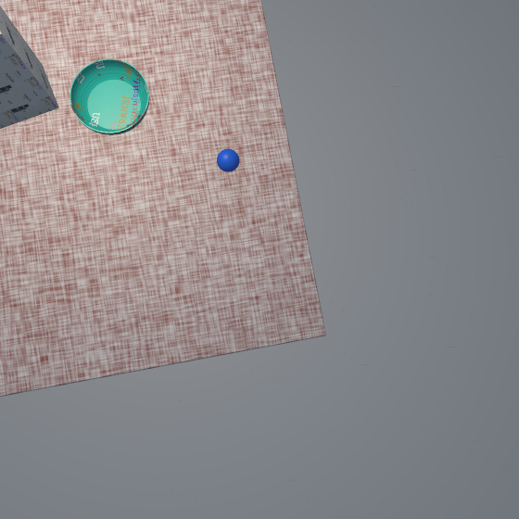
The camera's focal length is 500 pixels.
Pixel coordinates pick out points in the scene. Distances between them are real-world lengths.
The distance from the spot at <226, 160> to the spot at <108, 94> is 25 cm.
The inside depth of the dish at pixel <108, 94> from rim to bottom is 3 cm.
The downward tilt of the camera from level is 82°.
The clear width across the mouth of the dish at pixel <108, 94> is 13 cm.
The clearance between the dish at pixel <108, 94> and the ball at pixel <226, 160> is 14 cm.
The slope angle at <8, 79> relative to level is 90°.
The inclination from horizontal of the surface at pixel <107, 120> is 0°.
